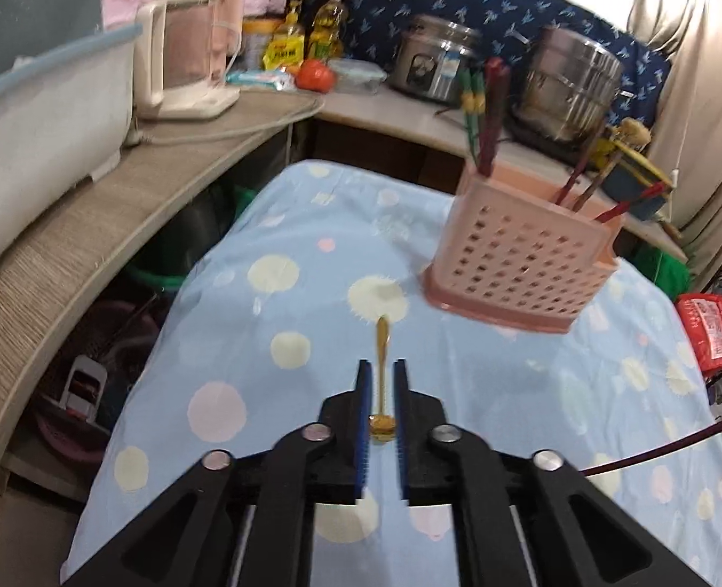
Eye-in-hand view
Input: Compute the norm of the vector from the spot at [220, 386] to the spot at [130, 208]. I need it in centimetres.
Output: Straight line: 20.3 centimetres.
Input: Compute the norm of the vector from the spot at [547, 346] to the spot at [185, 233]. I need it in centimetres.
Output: Straight line: 58.8 centimetres.
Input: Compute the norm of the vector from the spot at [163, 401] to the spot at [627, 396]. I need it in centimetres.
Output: Straight line: 46.6 centimetres.
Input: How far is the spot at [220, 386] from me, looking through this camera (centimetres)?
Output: Approximately 23.2 centimetres.
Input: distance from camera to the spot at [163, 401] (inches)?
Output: 8.4 inches, roughly.
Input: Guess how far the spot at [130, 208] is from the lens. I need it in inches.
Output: The depth is 10.4 inches.
